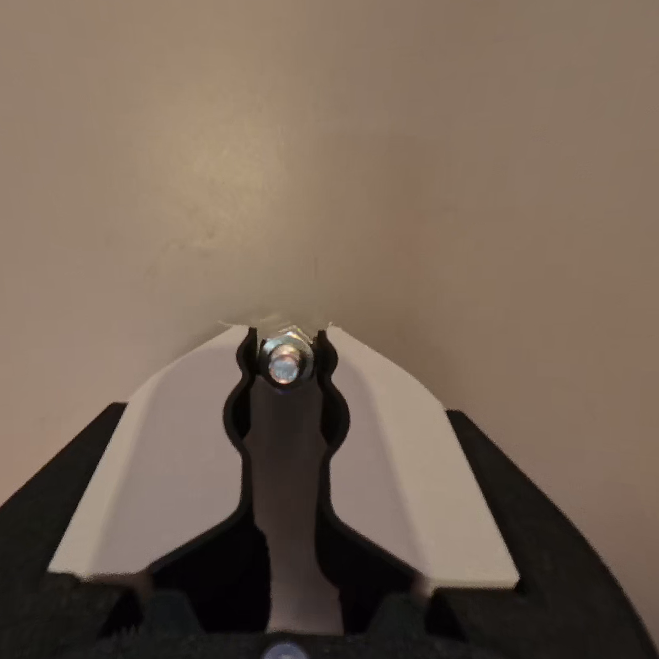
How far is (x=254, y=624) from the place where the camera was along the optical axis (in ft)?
0.520

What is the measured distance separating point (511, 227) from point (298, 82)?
0.287ft

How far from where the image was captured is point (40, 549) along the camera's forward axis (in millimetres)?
59

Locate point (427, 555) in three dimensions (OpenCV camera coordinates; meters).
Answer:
(0.014, 0.034, 0.065)

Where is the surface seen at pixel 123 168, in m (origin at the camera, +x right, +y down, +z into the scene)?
(-0.066, -0.050, 0.141)

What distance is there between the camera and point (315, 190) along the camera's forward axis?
15.3cm

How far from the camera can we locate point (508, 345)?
0.560 ft

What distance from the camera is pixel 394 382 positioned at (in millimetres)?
104

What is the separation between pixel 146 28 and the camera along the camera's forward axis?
0.459 ft

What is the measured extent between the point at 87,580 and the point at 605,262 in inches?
7.40

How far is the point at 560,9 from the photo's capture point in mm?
165

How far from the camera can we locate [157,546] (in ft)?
0.201

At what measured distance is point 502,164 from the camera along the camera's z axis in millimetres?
165

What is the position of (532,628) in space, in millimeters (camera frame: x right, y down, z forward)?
(26, 39, 57)

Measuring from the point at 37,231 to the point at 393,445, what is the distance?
12.9 centimetres
